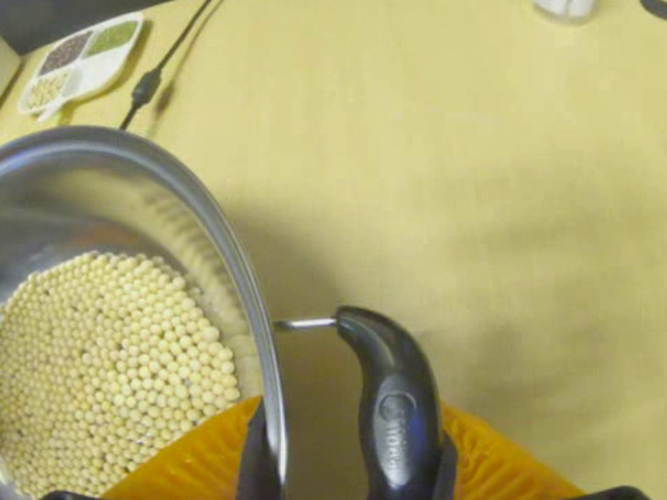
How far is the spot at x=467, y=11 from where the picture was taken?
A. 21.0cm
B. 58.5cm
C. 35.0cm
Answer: C.
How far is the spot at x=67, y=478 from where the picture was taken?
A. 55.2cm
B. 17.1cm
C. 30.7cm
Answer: B.
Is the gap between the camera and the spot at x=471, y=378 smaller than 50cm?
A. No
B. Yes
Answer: B.
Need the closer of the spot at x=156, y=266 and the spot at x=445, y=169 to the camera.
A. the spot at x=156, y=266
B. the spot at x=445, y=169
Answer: A.
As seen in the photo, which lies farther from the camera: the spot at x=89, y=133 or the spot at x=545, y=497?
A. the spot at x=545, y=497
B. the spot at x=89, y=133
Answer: B.
